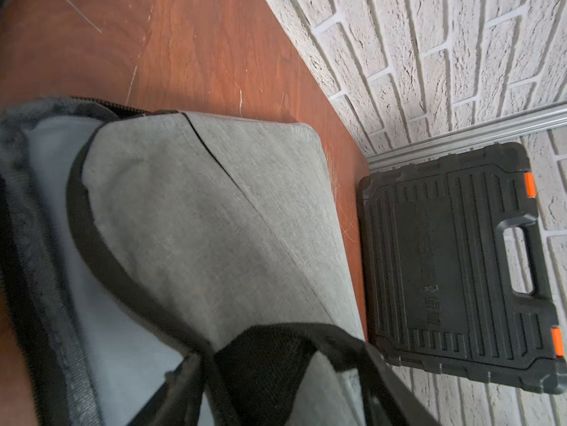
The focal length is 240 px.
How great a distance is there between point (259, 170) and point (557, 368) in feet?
1.568

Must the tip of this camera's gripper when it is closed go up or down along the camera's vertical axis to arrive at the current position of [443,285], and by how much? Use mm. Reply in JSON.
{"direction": "down", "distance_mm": 67}

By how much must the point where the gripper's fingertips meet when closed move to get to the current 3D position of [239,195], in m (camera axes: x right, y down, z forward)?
(-0.031, -0.063, 0.072)

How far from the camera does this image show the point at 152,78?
178 millimetres

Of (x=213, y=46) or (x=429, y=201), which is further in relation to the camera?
(x=429, y=201)

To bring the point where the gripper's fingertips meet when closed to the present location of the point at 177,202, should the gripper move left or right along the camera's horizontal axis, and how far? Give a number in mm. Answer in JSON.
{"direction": "left", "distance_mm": 60}

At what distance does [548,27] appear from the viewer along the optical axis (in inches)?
14.07

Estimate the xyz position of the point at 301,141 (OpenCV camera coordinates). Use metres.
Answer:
(0.022, -0.079, 0.285)

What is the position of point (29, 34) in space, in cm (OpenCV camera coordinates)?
(-13.1, -8.6, 12.5)

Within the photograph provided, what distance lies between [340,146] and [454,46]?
22.7cm

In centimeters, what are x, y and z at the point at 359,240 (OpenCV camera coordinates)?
(16.1, 5.5, 50.5)

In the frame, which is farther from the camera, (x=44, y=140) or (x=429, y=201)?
(x=429, y=201)

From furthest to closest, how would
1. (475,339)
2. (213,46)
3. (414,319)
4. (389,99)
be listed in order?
(389,99)
(414,319)
(475,339)
(213,46)

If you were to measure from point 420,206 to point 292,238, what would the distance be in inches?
13.59

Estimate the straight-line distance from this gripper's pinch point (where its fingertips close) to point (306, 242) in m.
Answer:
0.132

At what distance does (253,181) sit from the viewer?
7.52 inches

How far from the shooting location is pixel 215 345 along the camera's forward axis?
0.104m

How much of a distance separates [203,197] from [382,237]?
1.382ft

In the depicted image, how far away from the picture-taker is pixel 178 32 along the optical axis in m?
0.203

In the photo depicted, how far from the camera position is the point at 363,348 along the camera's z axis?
0.289ft

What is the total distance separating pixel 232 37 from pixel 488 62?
0.447 meters

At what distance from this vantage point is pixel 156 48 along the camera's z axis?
0.185 m

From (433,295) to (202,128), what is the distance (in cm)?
44.8

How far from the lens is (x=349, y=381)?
0.317ft

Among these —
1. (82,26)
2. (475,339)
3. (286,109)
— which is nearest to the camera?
(82,26)

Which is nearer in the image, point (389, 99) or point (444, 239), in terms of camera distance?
point (444, 239)

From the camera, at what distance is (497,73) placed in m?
0.436
